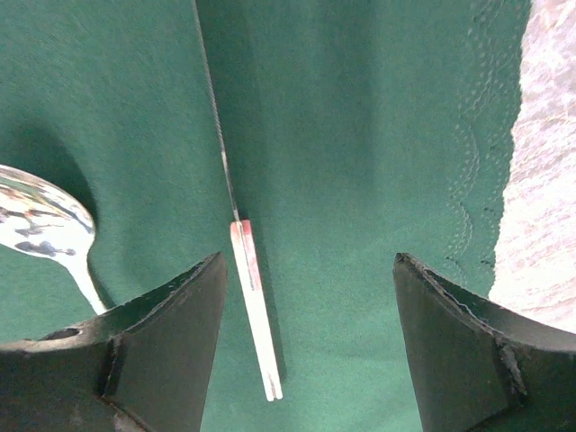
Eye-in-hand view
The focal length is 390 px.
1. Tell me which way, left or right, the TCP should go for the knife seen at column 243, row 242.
left
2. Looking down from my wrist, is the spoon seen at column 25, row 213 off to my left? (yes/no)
yes
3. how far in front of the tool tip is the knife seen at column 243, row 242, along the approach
around 1.7 centimetres
